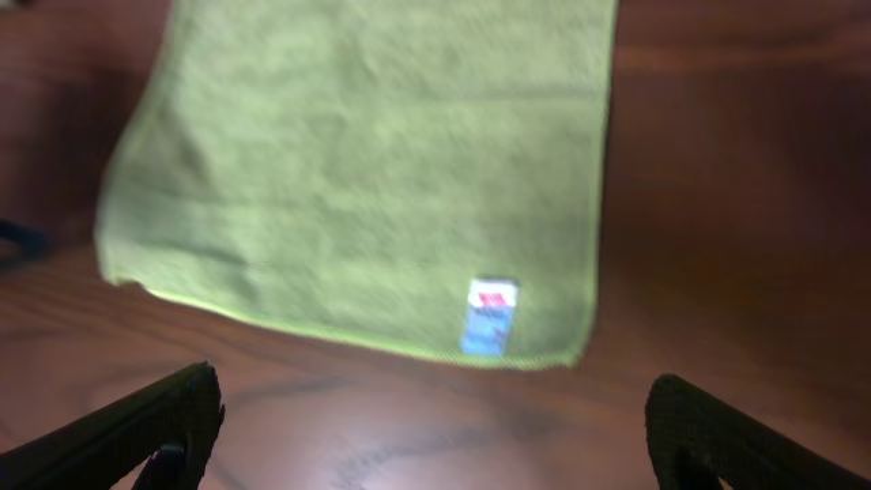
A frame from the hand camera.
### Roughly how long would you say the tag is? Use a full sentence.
Judging from the image, the tag is about 3.7 centimeters long.

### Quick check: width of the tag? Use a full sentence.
The width of the tag is 2.3 centimeters.

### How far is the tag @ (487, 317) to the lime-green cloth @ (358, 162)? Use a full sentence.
From the tag @ (487, 317) to the lime-green cloth @ (358, 162) it is 11.7 centimeters.

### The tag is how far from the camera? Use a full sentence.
Relative to the camera, the tag sits at a depth of 21.7 centimeters.

